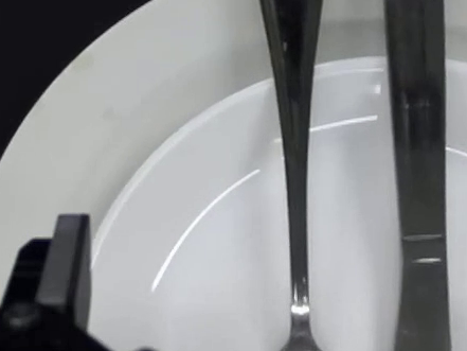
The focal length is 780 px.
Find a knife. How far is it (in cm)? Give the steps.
Location: (416, 122)
Endpoints: (390, 113), (444, 113)
Apparent size = 444 - 390 = 54 px
True size ≈ 1.5 cm
Distance = focal length · true size / apparent size = 780 · 1.5 / 54 = 21.7 cm
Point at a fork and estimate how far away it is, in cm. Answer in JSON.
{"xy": [298, 195], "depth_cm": 23.8}
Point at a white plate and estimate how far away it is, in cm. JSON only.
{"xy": [132, 79], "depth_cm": 23.8}
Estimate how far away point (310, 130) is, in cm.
24.0
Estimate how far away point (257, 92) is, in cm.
23.5
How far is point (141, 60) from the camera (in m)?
0.236
